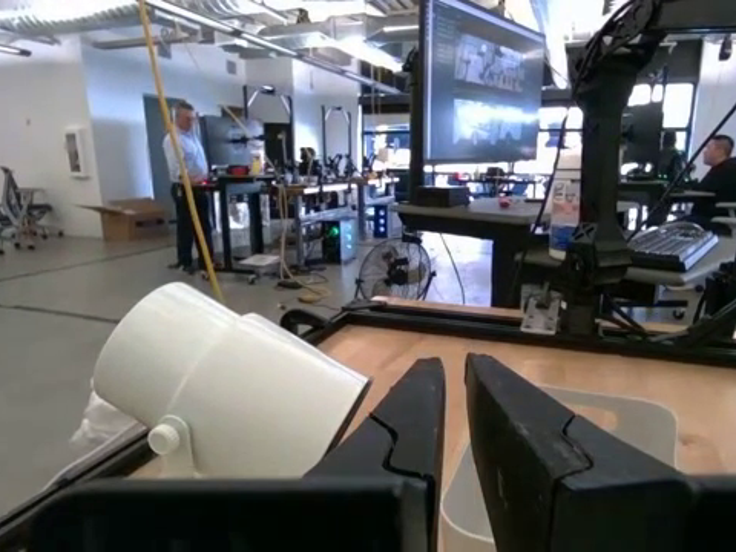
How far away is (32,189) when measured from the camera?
6.105 m

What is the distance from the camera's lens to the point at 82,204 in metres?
6.076

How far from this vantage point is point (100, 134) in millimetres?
5896

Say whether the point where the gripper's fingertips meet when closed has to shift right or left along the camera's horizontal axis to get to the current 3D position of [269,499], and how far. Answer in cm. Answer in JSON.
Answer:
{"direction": "left", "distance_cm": 2.5}

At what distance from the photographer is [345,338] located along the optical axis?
0.776m

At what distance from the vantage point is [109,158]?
5.978 metres

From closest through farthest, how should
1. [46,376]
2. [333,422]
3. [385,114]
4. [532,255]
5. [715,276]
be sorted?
[333,422]
[715,276]
[532,255]
[46,376]
[385,114]

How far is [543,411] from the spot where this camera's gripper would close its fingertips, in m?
0.035

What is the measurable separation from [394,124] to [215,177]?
1.945 metres

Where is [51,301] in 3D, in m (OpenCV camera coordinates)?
(-2.542, 0.205, 4.169)

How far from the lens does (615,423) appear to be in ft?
1.297

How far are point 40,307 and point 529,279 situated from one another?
4.141 metres

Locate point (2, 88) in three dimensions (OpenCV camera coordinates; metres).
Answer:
(-4.085, -2.107, 5.861)

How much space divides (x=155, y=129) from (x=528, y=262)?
6171 millimetres

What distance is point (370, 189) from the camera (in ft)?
16.943

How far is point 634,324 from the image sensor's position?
703 mm

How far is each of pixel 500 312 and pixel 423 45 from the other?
74.4cm

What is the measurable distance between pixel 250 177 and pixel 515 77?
3240 mm

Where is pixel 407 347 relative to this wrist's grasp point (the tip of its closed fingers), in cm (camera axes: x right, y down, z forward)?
(4.1, 8.5, 62.4)

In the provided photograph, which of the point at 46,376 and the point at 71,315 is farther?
the point at 71,315

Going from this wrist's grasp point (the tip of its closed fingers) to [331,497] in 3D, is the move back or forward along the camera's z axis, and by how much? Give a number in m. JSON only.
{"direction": "back", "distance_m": 0.072}

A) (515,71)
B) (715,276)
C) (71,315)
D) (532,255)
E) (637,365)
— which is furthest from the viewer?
(71,315)

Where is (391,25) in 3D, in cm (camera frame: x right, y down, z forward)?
(25.8, -262.7, 520.9)

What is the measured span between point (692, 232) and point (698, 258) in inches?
9.43

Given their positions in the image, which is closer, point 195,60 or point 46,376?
point 46,376

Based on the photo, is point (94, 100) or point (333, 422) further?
point (94, 100)

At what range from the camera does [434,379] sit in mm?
91
